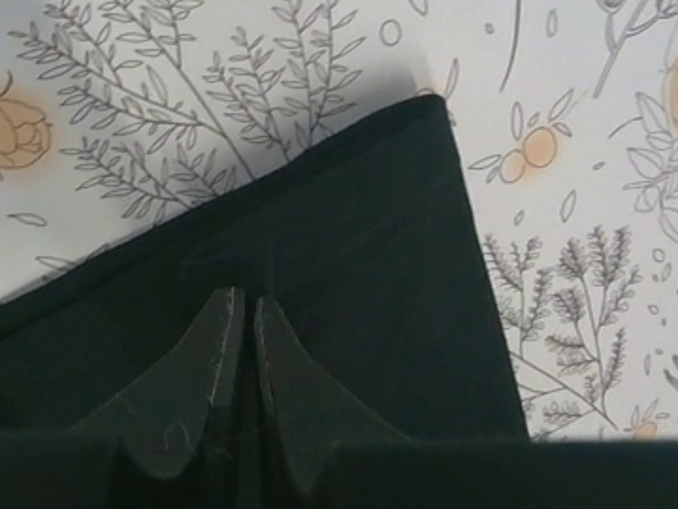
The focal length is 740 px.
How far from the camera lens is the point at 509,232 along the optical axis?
0.229 meters

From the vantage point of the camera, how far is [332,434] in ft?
0.265

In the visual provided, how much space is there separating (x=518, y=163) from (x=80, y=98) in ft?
0.410

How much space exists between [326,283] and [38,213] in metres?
0.078

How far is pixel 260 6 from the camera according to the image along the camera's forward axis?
6.67 inches

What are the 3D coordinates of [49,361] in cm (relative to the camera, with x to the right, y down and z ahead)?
(-7.2, 2.7, 17.9)

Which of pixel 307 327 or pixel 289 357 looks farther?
pixel 307 327

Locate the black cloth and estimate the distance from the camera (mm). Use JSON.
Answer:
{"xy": [379, 236], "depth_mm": 205}

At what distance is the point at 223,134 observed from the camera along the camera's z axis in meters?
0.179

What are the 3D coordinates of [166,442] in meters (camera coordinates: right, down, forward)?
(-0.018, 0.020, 0.076)

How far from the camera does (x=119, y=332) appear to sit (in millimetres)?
185

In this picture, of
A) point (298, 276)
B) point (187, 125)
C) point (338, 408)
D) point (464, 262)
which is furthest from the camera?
point (464, 262)

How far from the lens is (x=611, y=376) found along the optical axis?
0.905 feet

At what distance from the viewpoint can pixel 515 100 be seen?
21.0 cm

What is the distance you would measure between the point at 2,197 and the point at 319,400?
0.351 feet

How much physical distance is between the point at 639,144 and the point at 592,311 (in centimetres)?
5.8

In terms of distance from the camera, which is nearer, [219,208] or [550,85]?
[219,208]

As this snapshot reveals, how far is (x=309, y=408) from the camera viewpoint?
0.089 meters
